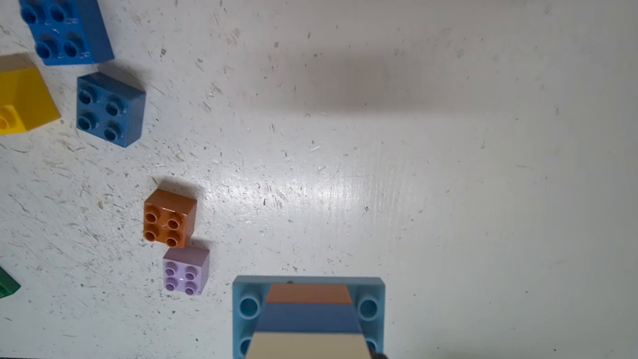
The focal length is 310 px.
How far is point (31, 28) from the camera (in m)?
0.170
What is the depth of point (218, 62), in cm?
19.2
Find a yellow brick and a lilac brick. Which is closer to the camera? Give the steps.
Yellow brick: pixel (10, 100), depth ≈ 18.4 cm
Lilac brick: pixel (187, 262), depth ≈ 24.5 cm
Comparison: 18.4 < 24.5
Answer: yellow brick
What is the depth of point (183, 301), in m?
0.289
